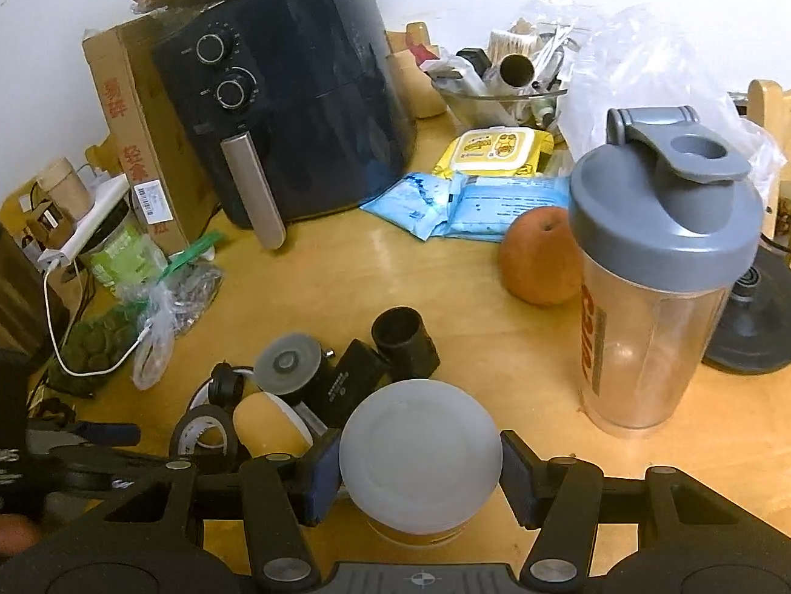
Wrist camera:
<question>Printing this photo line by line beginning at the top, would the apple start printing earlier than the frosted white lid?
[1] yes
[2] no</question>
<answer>1</answer>
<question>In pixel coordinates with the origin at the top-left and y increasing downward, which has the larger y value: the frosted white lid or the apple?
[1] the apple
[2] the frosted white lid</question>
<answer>2</answer>
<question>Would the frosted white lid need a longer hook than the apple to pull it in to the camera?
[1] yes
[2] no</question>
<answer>2</answer>
